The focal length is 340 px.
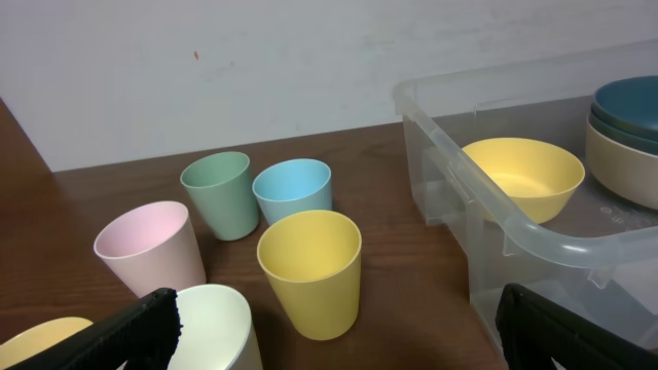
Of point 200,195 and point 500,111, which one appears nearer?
point 200,195

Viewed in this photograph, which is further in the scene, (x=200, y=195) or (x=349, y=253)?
(x=200, y=195)

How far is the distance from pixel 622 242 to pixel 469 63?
467mm

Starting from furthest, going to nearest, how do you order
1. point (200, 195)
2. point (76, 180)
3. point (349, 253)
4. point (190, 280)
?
point (76, 180)
point (200, 195)
point (190, 280)
point (349, 253)

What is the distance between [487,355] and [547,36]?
0.507 m

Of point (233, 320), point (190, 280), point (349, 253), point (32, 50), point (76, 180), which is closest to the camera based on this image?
point (233, 320)

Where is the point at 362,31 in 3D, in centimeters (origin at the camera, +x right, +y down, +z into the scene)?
(4.7, -23.8, 51.1)

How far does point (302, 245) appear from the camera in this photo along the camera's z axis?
0.928 ft

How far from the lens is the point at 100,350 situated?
0.225 ft

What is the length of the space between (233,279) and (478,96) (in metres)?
0.325

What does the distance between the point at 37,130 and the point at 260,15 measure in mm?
456

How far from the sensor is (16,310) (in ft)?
1.113

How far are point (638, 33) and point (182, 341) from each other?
0.733 metres

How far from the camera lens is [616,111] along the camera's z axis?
1.057ft

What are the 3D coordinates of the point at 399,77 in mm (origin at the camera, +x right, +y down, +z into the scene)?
(112, -179, 550)

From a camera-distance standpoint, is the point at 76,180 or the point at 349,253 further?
the point at 76,180

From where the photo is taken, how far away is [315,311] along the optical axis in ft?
0.781

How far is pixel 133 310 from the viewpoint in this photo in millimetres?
80

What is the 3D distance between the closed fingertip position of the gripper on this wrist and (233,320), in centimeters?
14.4

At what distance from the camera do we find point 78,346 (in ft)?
0.211

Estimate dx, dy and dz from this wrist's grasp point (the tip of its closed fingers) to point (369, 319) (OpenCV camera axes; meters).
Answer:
(0.033, 0.077, 0.181)

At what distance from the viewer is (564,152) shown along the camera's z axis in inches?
13.07

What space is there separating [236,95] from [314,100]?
5.12 inches

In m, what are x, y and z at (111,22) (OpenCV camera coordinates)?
(-0.333, -0.248, 0.500)

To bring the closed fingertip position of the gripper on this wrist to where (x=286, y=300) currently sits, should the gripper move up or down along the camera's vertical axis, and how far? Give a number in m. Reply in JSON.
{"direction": "down", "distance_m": 0.048}

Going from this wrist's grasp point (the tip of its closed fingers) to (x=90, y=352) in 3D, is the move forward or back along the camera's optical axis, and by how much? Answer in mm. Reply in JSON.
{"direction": "back", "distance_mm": 29}

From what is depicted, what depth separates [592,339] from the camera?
0.061 metres
